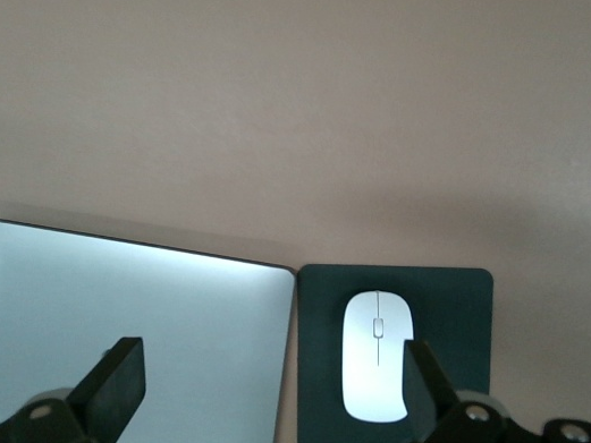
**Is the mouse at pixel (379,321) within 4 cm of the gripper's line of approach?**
No.

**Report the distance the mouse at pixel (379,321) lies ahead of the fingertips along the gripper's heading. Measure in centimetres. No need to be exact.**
I'd say 20 cm.

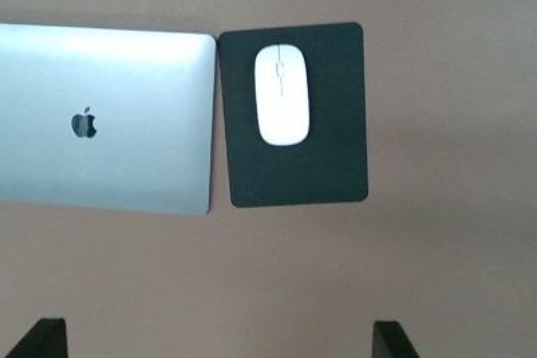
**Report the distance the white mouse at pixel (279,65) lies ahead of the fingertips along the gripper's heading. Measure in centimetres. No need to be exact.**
I'd say 43 cm.

